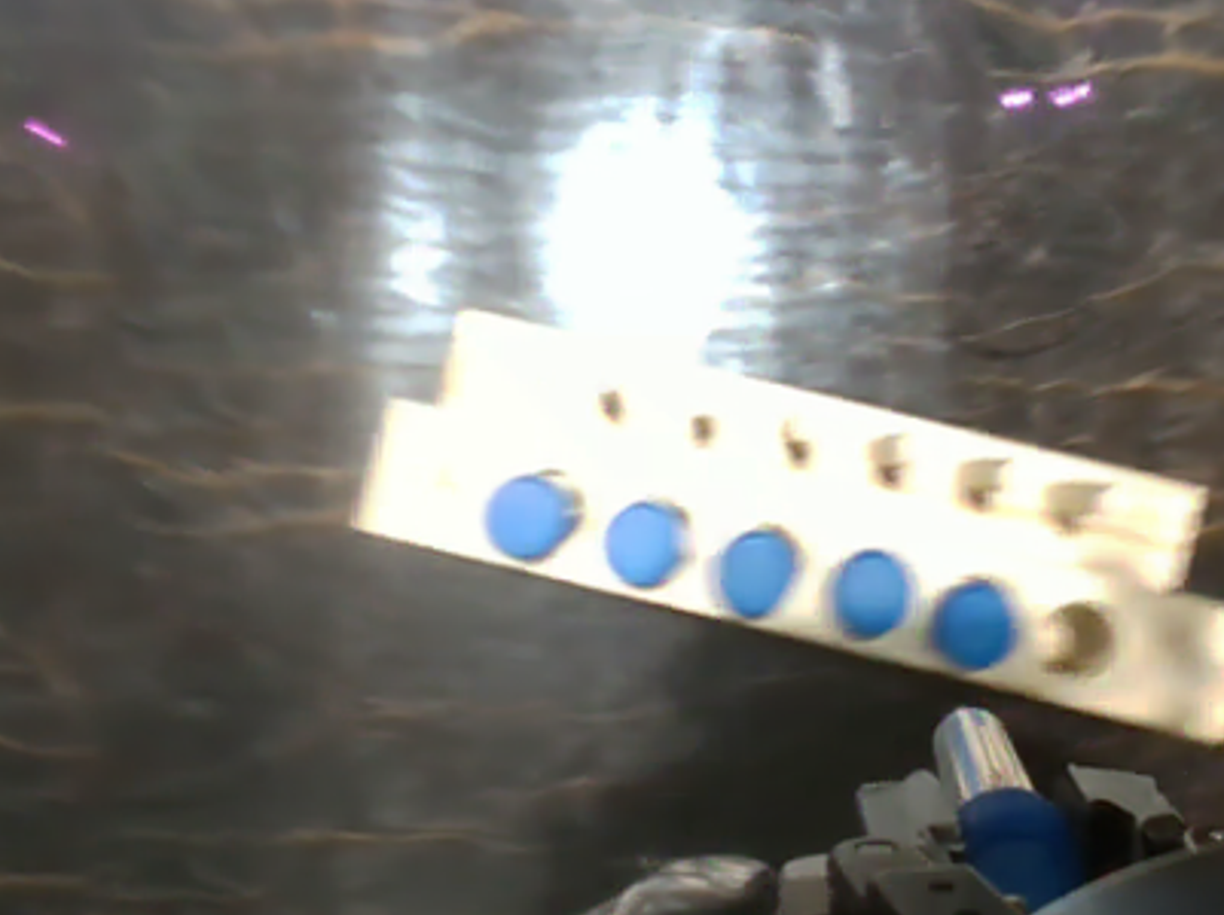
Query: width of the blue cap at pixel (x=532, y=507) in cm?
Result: 2.1 centimeters, roughly.
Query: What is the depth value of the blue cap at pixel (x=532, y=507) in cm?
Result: 32.0 centimeters, roughly.
